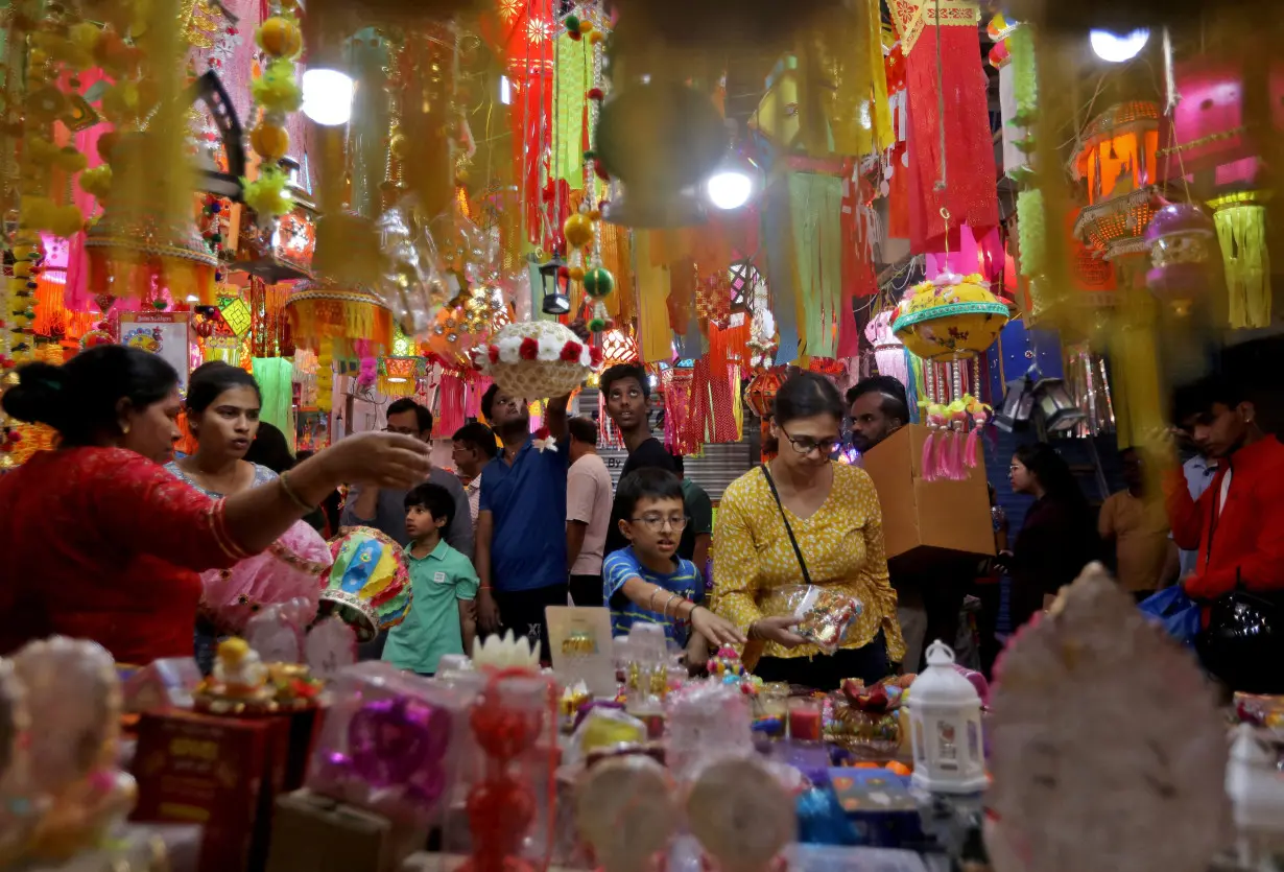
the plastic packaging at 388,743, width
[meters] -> I'd say 0.17 meters.
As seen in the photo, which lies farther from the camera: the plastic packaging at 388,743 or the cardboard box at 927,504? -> The cardboard box.
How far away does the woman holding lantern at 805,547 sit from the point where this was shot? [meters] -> Looks like 2.37 meters.
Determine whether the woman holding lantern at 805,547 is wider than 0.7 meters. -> No
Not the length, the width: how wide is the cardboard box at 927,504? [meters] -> It measures about 0.40 meters.
